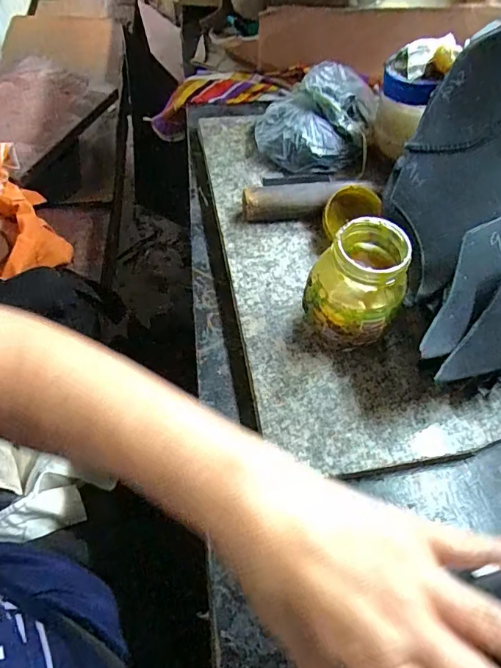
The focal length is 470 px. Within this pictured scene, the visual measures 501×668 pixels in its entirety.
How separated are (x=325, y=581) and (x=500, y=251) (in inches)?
8.94

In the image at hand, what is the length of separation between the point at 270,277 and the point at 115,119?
67.4cm

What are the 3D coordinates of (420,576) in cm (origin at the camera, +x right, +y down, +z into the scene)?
(7.6, 10.9, 20.9)

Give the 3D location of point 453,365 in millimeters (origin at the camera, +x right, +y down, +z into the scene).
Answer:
(126, 20, 289)

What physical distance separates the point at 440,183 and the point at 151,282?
1.063 meters

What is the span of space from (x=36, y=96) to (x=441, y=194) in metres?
0.757

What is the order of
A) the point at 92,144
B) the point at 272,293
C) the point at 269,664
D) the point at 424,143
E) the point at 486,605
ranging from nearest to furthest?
1. the point at 486,605
2. the point at 269,664
3. the point at 424,143
4. the point at 272,293
5. the point at 92,144

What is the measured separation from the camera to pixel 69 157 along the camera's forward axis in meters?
0.735

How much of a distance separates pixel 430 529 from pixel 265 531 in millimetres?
82

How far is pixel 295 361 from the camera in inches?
14.34

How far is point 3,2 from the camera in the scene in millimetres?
1234

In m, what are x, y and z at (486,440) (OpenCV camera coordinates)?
(0.172, 0.078, 0.340)

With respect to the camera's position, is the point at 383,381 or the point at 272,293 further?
the point at 272,293

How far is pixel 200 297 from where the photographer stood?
1.366 feet

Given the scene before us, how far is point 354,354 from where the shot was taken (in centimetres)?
36.8

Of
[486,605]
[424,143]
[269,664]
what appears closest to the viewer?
[486,605]

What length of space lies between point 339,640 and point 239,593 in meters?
0.112

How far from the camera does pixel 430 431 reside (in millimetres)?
339

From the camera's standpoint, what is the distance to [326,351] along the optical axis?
0.369 metres

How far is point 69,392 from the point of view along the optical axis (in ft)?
0.850

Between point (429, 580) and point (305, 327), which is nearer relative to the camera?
point (429, 580)

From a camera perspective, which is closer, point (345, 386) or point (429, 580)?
point (429, 580)

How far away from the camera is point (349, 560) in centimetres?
21.0
